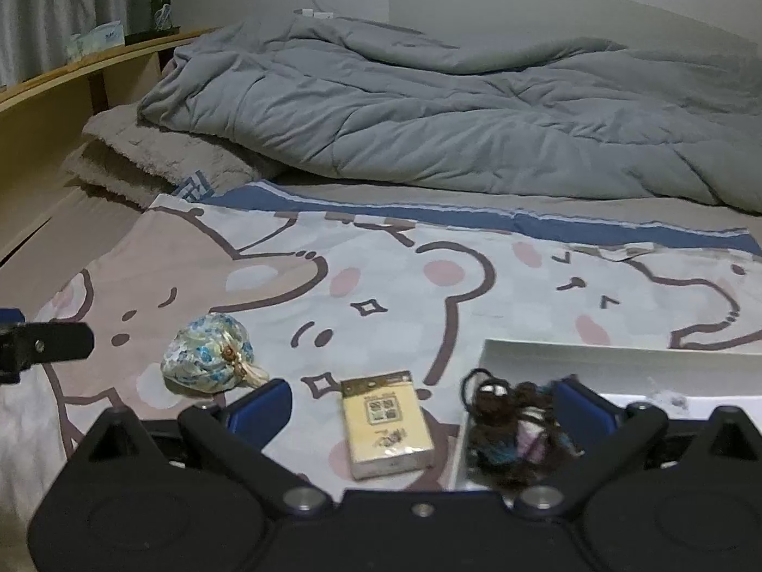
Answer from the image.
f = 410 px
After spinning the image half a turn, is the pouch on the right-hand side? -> yes
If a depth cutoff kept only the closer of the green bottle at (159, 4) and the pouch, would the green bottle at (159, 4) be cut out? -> yes
